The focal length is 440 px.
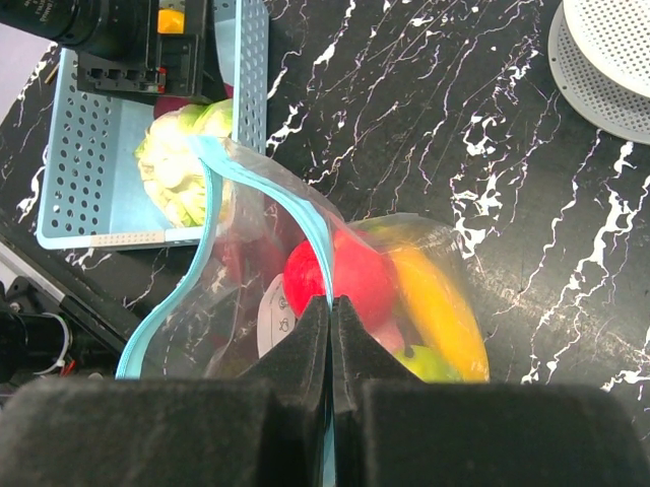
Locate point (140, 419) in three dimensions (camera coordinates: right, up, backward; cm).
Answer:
(-1.4, -1.3, -3.3)

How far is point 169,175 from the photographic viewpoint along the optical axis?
397mm

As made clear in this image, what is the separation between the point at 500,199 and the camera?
15.25 inches

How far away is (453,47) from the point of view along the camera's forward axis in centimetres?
43.0

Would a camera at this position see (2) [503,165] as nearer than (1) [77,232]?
Yes

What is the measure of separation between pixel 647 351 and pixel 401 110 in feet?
0.968

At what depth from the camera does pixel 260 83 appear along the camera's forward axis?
0.460 meters

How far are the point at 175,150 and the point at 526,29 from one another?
34.7cm

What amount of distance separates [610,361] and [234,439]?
0.390 meters

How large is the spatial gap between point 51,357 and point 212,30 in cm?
36.1

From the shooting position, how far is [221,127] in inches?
15.59

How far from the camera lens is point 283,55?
0.487 m

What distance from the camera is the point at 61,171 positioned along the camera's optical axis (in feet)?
1.480

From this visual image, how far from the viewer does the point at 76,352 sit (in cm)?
47.7

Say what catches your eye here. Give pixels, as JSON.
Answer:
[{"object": "red round fruit", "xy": [362, 274]}, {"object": "yellow banana", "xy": [438, 304]}, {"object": "light-blue zipper", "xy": [256, 183]}]

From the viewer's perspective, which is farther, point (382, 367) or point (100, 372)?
point (100, 372)

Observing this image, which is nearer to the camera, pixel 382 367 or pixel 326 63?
pixel 382 367

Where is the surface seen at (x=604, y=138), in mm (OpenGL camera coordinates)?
(241, 91, -371)
